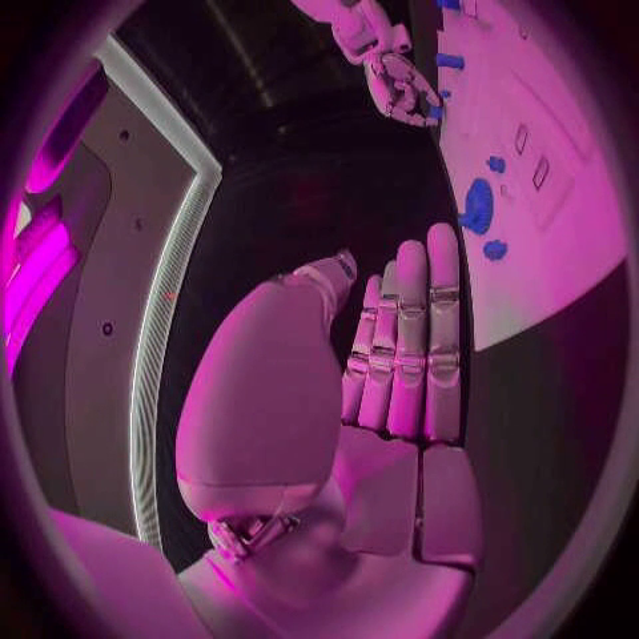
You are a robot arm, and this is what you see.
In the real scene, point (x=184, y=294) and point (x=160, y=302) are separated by 0.18 meters, point to point.
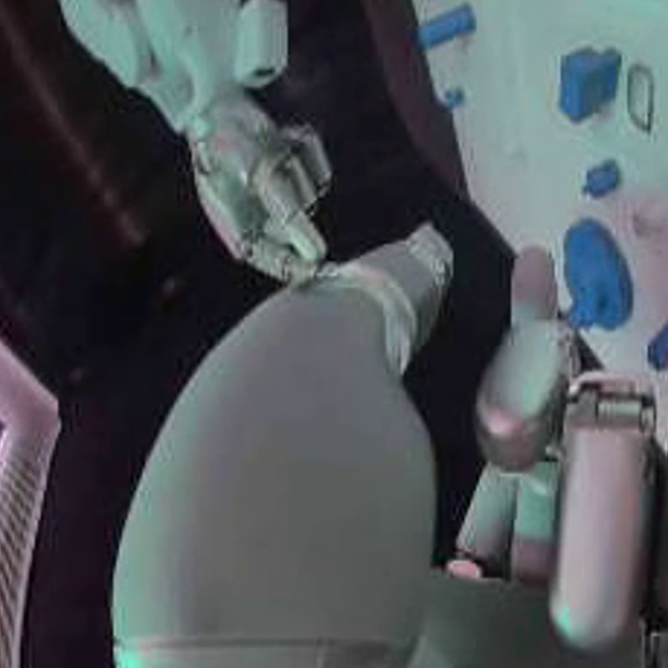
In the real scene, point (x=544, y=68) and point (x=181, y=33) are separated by 0.28 meters, point to point.
